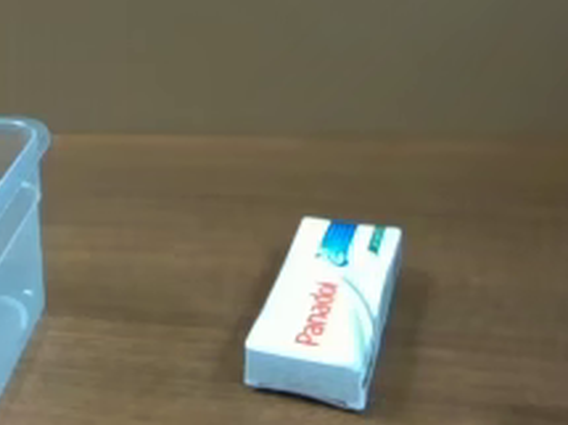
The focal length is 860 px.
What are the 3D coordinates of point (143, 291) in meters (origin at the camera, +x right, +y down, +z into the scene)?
(-0.075, 0.042, 0.457)

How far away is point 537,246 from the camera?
509mm

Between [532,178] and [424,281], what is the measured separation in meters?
0.147

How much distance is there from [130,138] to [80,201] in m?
0.101

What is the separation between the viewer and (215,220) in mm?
524

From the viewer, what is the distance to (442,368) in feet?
1.364

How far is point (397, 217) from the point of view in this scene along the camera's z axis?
0.534 meters

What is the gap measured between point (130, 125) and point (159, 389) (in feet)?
0.929

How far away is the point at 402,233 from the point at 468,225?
0.061 meters

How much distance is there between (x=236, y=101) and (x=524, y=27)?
192mm

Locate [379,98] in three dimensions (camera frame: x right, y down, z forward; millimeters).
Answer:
(62, -79, 620)

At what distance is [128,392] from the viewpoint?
1.274ft

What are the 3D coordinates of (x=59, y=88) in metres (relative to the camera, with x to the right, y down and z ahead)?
(-0.164, -0.091, 0.612)

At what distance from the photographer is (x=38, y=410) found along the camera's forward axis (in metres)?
0.374

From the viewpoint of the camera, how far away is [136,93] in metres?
0.616

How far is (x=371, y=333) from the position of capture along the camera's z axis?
40.7 cm

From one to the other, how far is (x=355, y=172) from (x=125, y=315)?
209mm

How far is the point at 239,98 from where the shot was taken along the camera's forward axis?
2.029ft
